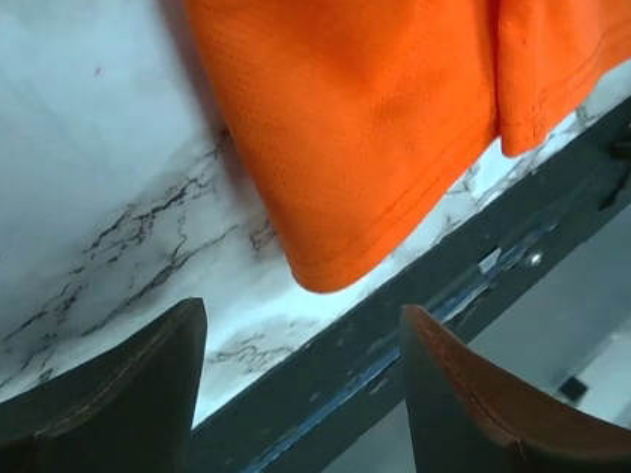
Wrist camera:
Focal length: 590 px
depth of the point at <150, 392> = 0.10 m
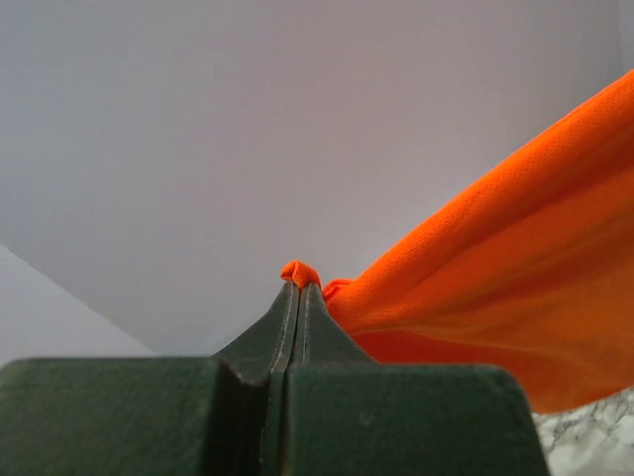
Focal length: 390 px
depth of the point at <476, 258> = 0.15 m
